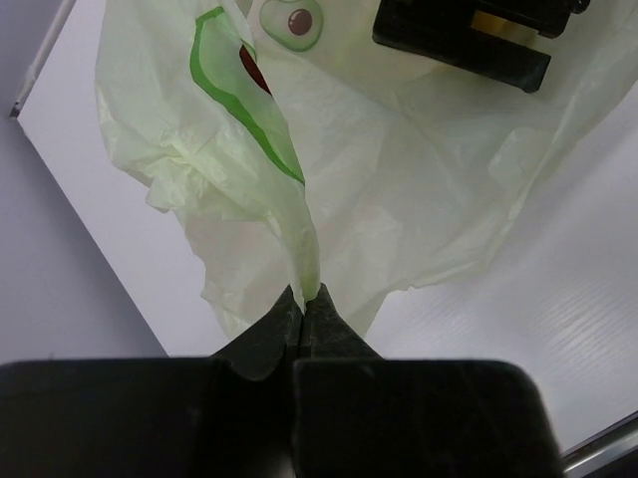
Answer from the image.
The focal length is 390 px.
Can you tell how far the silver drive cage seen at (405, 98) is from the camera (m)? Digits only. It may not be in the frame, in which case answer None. None
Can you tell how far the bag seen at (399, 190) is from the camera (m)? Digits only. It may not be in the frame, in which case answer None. 0.310
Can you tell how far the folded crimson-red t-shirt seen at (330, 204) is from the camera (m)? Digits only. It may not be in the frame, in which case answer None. None
